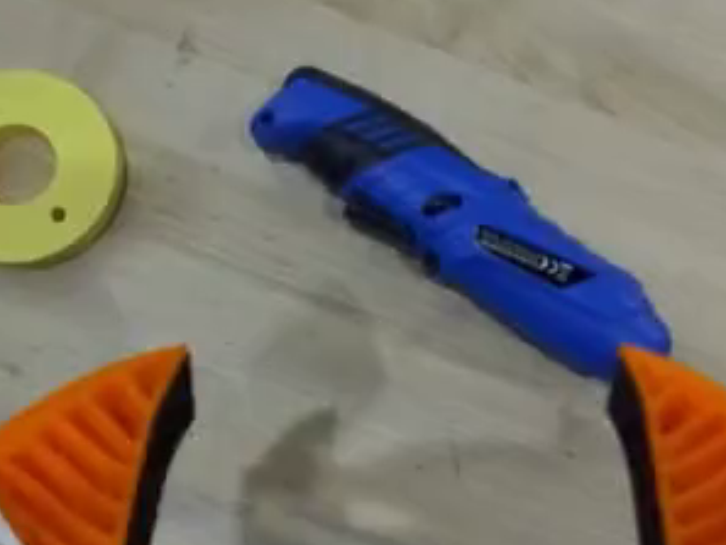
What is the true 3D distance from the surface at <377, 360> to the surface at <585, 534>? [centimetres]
12

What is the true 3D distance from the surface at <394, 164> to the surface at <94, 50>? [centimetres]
17

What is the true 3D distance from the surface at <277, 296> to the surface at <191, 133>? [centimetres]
9

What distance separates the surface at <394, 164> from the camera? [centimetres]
36

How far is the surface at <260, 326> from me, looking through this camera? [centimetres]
41

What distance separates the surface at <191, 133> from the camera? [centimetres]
42

